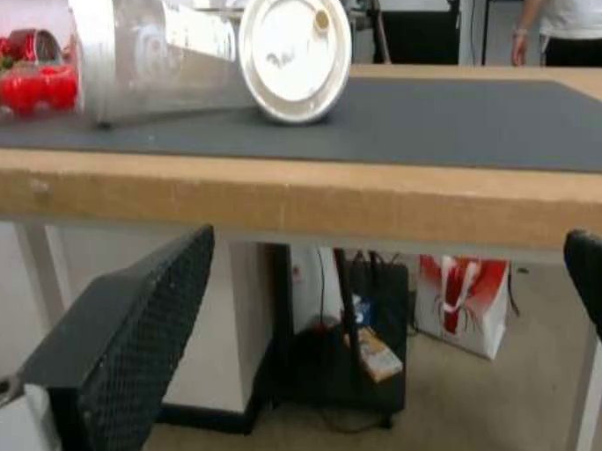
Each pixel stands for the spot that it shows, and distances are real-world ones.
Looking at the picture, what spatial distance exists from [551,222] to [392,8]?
8.538 ft

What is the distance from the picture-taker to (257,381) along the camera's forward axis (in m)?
1.181

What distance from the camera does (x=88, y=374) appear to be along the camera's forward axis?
69mm

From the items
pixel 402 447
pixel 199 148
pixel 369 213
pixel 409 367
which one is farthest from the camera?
pixel 409 367

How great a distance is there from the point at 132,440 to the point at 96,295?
22mm

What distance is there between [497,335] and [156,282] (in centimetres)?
143.6

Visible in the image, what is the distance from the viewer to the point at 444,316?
134.2 centimetres

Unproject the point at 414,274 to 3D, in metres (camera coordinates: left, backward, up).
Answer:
(-0.461, -1.698, -0.151)

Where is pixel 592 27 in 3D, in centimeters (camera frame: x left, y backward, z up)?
(-112.6, -151.9, 57.5)

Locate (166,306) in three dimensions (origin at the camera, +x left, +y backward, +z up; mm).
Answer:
(27, -90, -12)

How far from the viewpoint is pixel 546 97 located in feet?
1.246

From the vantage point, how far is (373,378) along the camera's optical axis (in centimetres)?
113.7

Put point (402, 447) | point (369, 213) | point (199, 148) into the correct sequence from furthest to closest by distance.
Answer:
point (402, 447) > point (199, 148) > point (369, 213)

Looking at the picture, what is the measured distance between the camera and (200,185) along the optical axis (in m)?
0.230

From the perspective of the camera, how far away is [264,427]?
45.17 inches

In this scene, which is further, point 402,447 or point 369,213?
point 402,447

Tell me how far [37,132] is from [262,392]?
91.2 cm

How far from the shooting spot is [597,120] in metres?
0.286

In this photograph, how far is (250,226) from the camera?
0.228 m

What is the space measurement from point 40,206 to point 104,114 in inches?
3.50

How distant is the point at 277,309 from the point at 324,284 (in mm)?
152

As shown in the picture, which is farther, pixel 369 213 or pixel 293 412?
pixel 293 412

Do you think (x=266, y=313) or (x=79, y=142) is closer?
(x=79, y=142)
